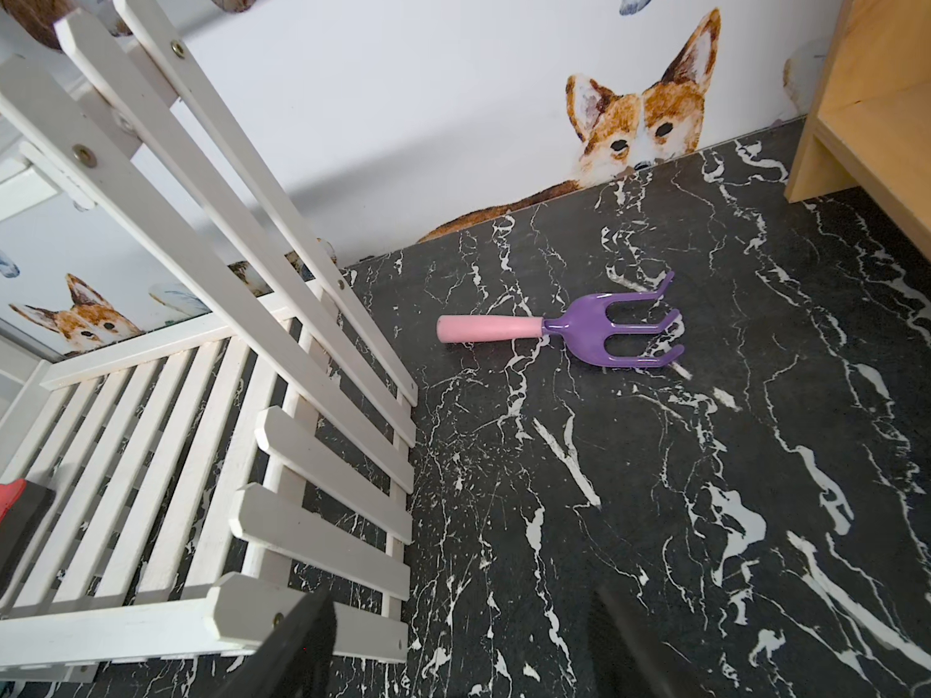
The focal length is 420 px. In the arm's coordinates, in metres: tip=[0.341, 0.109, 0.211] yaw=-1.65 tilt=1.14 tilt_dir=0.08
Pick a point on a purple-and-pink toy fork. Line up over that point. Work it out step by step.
Purple-and-pink toy fork: pixel (585, 328)
Spot straight below the gripper: (575, 676)
Error right in the picture ≈ 0.046 m
Error up in the picture ≈ 0.229 m
Picture right, in the arm's axes = (cos(yaw), sin(yaw)) = (cos(-1.65), sin(-1.65)) = (-0.079, -0.997)
Picture up, in the arm's axes = (-sin(yaw), cos(yaw)) = (0.997, -0.079)
Move = error right × picture right + error up × picture up = 0.046 × (-0.079, -0.997) + 0.229 × (0.997, -0.079) = (0.225, -0.064) m
Goal = tip + move = (0.341, 0.109) + (0.225, -0.064) = (0.566, 0.045) m
Distance to move = √(0.225² + (-0.064)²) = 0.234 m
Lined up to begin with (within 0.02 m)? 0.234 ≥ 0.02, so no
